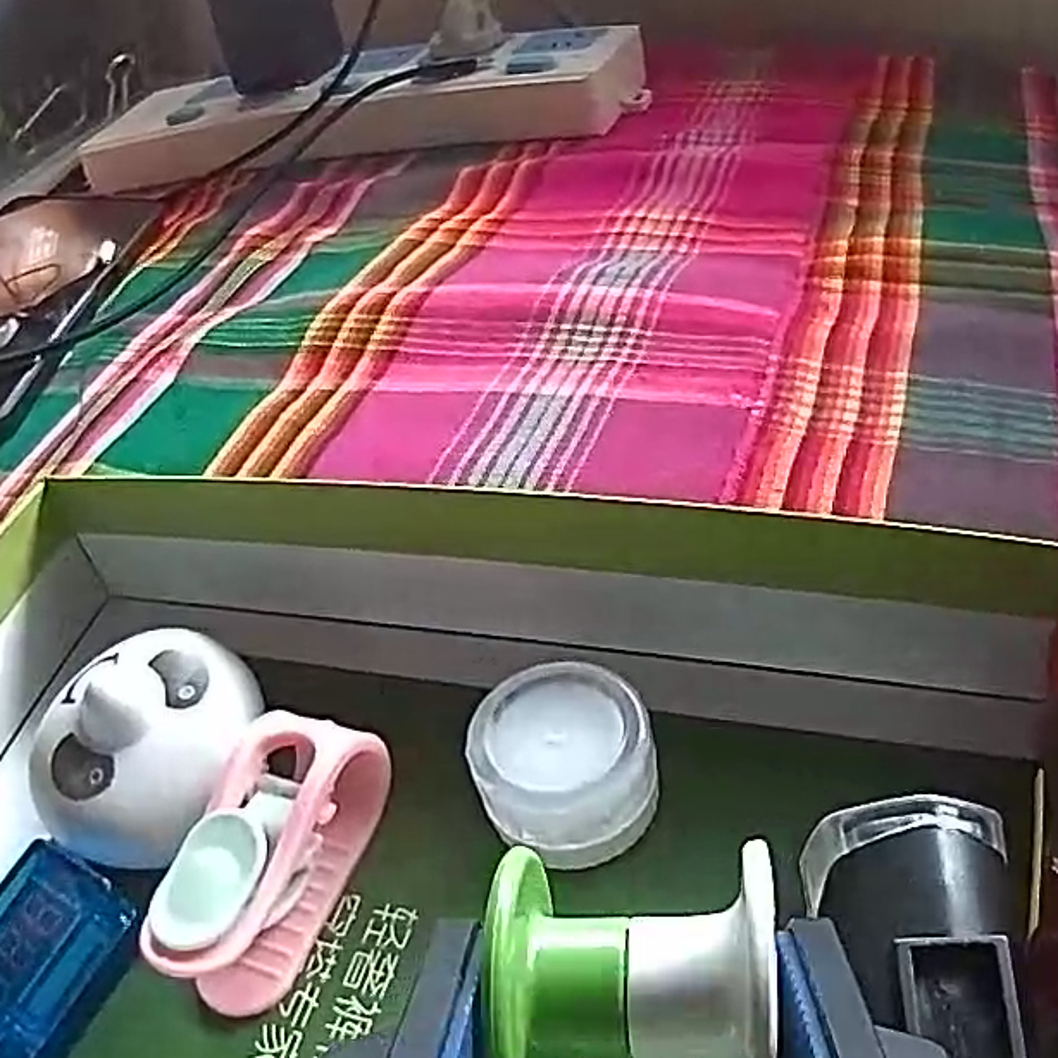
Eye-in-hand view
Operator: Looking from the camera, should the label 'the blue USB meter is on the right of the green-and-white spool' be rejected?
Robot: yes
Operator: To separate the black stamp from the blue USB meter by inserting the gripper between them, on which side of the black stamp does it enter in the image, right or left?
Robot: left
Operator: Suppose the black stamp and the green-and-white spool trade spots. Would the black stamp then be the one farther left in the image?
Robot: yes
Operator: Which side border of the image, right or left, has more space between it and the plaid cloth at (x=803, y=307)?
Robot: left
